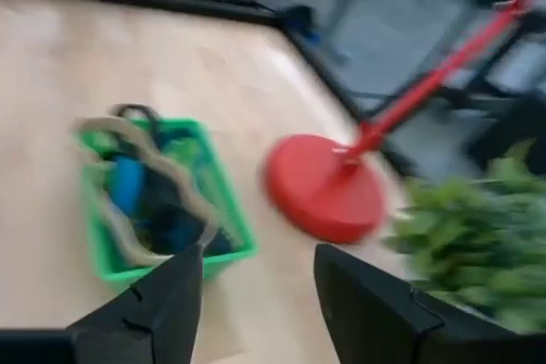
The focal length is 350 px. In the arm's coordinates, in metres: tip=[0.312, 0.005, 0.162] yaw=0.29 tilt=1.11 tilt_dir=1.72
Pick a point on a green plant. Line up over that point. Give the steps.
Green plant: pixel (480, 234)
Where the gripper would land: below the image
Gap right in the image ≈ 0.189 m
Gap up in the image ≈ 0.081 m
Image right, in the arm's axes = (cos(yaw), sin(yaw)) = (cos(0.29), sin(0.29)) = (0.958, 0.286)
Image up, in the arm's axes = (-sin(yaw), cos(yaw)) = (-0.286, 0.958)
Move = gap right · image right + gap up · image up = 0.189 · (0.958, 0.286) + 0.081 · (-0.286, 0.958) = (0.158, 0.132) m
Target = tip + move = (0.312, 0.005) + (0.158, 0.132) = (0.470, 0.137) m
Distance to move = √(0.158² + 0.132²) = 0.206 m
Lined up before moving (within 0.02 m)? 0.206 ≥ 0.02, so no
